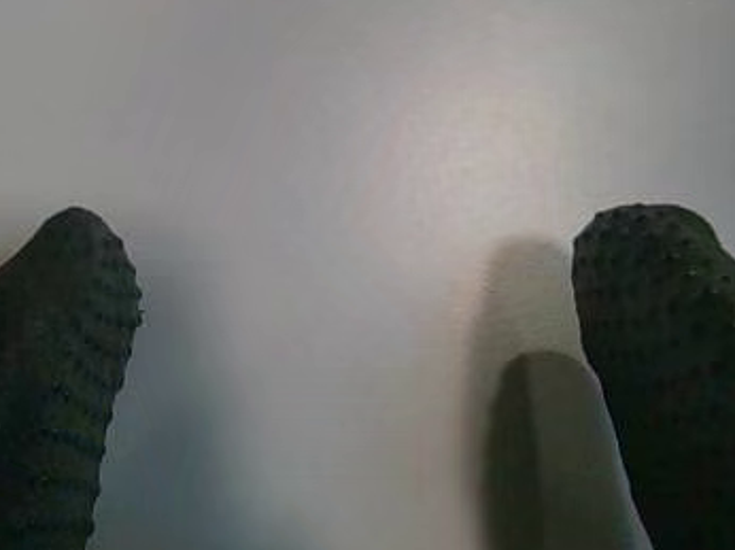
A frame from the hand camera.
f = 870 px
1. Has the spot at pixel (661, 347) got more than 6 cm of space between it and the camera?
yes
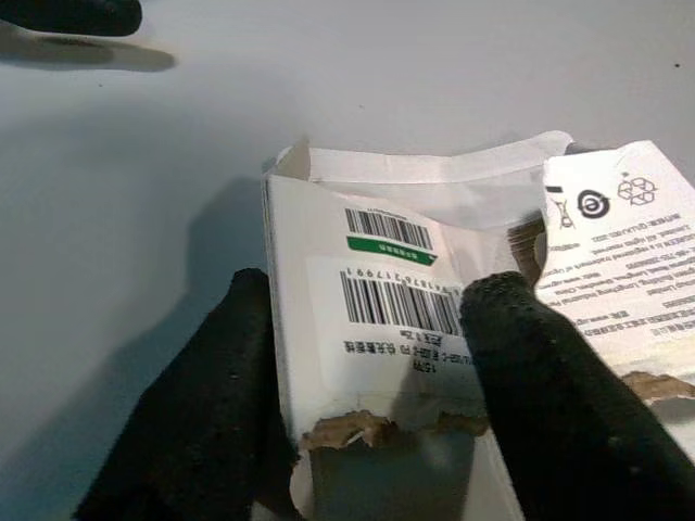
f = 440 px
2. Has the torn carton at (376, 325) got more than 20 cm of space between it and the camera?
no
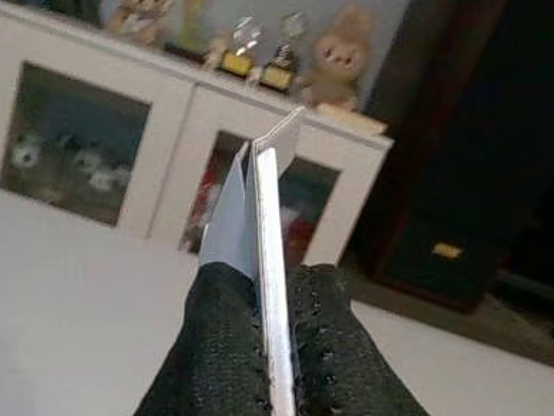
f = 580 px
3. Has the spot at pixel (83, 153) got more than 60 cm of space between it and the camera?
yes
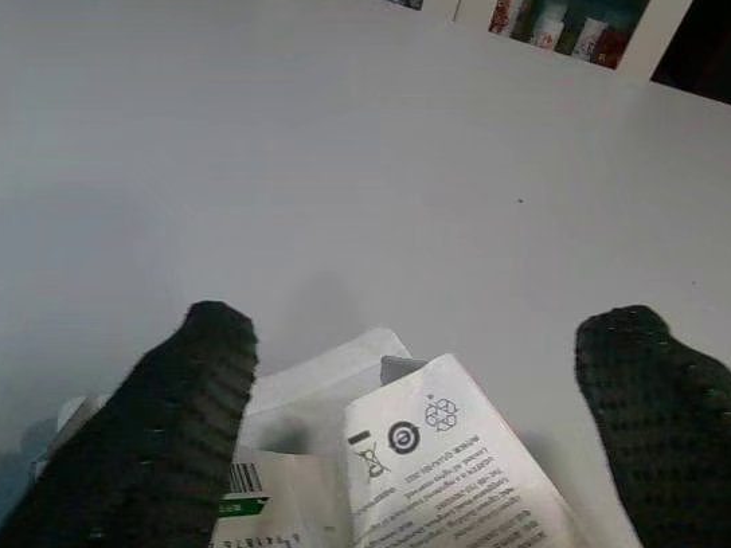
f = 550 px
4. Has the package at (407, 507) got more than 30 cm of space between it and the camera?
no
